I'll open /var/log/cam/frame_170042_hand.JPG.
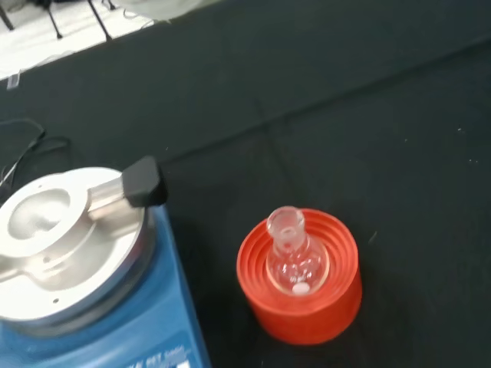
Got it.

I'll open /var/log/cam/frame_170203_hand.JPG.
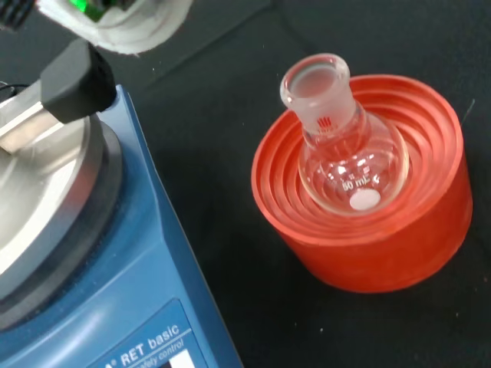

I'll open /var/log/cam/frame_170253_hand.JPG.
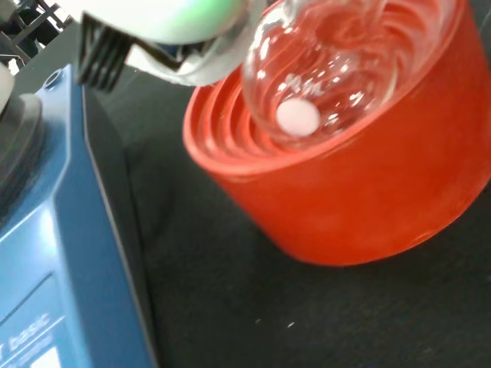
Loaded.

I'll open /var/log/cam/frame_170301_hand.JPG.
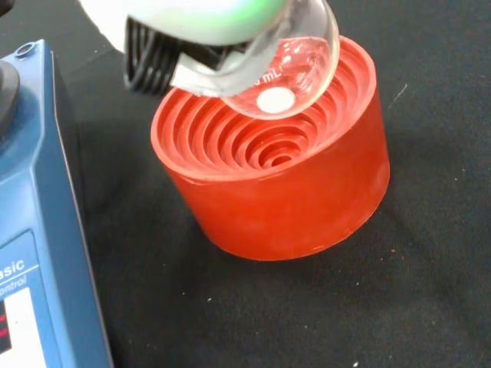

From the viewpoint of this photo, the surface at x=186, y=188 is eighteen centimetres away.
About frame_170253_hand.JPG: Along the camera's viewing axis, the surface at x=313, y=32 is fourteen centimetres out.
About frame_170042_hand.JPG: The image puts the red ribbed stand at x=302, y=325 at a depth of thirty-four centimetres.
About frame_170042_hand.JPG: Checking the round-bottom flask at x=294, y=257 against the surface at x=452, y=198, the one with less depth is the round-bottom flask at x=294, y=257.
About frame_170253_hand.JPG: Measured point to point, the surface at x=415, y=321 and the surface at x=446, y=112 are six centimetres apart.
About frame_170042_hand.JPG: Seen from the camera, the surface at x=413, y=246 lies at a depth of forty centimetres.
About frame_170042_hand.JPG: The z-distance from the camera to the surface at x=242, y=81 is sixty-two centimetres.
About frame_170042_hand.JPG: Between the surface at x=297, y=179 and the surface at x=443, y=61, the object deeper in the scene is the surface at x=443, y=61.
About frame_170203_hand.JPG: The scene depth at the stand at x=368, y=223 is nineteen centimetres.
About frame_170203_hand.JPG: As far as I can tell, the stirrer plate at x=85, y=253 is twenty-two centimetres from the camera.
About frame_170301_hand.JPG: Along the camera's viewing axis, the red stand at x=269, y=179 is sixteen centimetres out.
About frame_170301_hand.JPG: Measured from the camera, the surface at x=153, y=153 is twenty-seven centimetres away.
